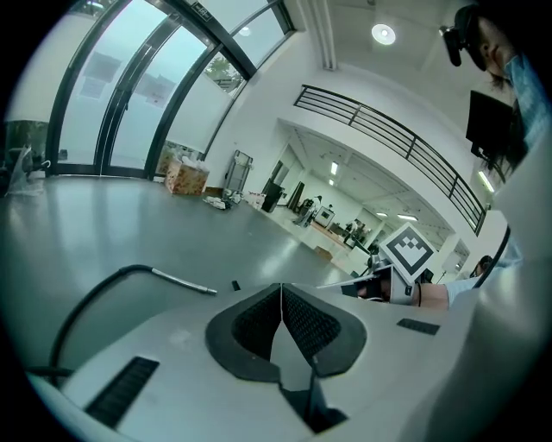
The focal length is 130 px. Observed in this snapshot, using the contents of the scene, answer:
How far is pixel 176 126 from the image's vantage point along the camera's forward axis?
145.9 cm

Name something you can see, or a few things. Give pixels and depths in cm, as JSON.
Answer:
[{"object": "wand", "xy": [182, 281], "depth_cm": 74.5}]

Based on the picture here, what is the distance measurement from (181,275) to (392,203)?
18.739 ft

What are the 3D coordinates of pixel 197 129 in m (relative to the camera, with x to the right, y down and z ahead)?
(-1.419, -1.591, 1.785)

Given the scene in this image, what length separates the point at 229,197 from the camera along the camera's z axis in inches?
106.97

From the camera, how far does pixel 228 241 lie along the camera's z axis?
151.2 centimetres

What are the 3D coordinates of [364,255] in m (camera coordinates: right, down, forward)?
(3.441, 1.394, 4.640)

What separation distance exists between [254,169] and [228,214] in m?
1.758

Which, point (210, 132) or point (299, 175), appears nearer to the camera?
point (210, 132)

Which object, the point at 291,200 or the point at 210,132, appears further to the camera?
the point at 291,200

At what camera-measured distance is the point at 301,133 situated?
359.8 cm

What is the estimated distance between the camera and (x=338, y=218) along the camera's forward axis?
6450 millimetres

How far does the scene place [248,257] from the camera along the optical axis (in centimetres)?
145.2

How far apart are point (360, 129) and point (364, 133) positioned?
0.837 ft

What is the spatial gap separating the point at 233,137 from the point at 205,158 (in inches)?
26.78

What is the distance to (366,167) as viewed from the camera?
9.641 feet

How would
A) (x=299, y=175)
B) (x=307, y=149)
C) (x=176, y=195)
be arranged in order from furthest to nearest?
(x=299, y=175), (x=307, y=149), (x=176, y=195)

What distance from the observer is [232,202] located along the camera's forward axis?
282.4cm
